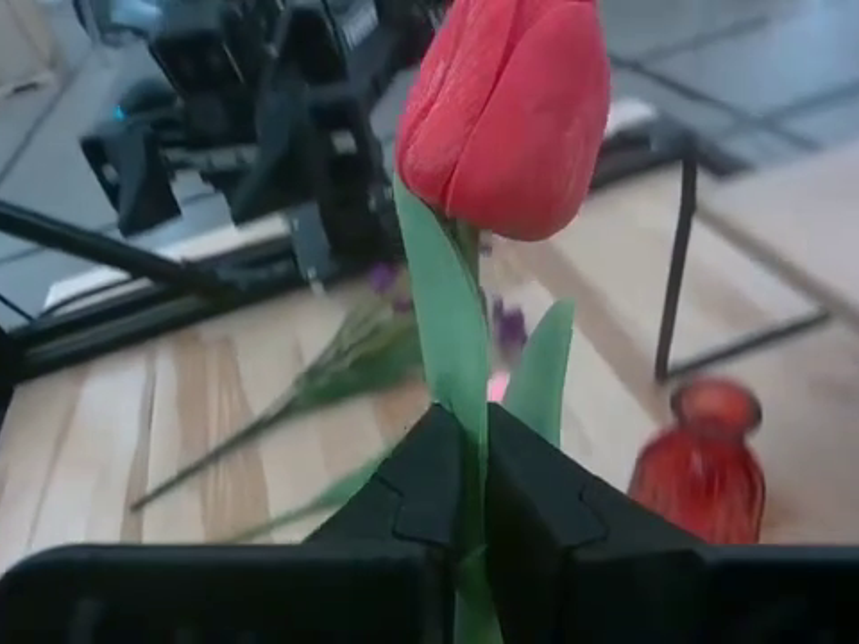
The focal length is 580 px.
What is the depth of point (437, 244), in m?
0.100
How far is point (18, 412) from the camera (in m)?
0.522
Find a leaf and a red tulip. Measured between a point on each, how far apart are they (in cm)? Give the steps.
Leaf: at (535, 392), depth ~ 10.5 cm
Red tulip: at (507, 106), depth ~ 8.6 cm
Difference across the image ~ 4.5 cm
Depth difference = 10.5 - 8.6 = 1.9 cm
Straight-line distance = sqrt(difference across the image**2 + depth difference**2) = sqrt(4.5**2 + 1.9**2) = 4.9 cm
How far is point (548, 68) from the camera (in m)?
0.085
